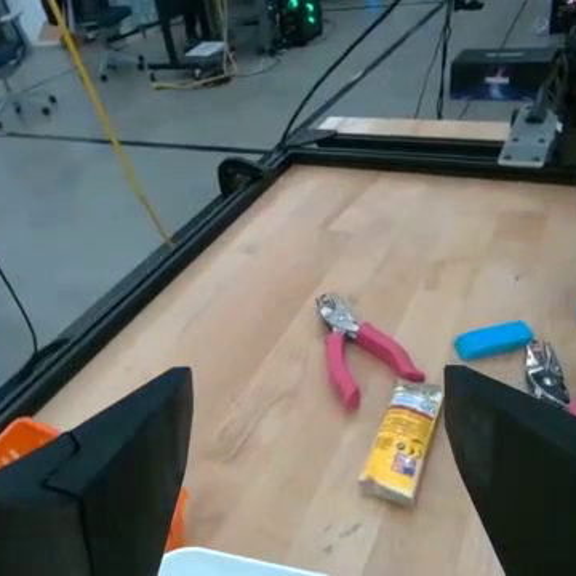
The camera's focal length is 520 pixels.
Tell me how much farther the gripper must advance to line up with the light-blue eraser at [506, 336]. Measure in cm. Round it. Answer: That'd be 28 cm.
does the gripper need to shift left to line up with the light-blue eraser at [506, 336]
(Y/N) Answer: N
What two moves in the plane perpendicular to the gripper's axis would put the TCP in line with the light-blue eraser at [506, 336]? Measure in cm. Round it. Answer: You'd move 18 cm to the right and 12 cm down.
